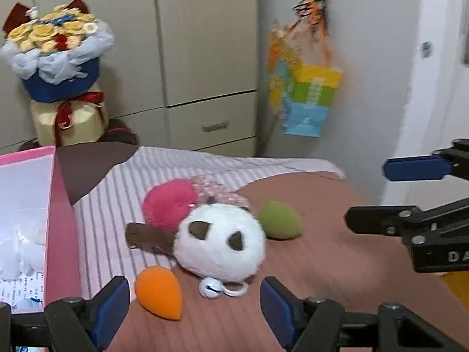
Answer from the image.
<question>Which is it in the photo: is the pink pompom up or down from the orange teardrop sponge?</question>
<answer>up</answer>
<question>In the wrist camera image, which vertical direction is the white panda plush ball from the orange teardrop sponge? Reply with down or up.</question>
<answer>up</answer>
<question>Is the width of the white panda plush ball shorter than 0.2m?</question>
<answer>yep</answer>
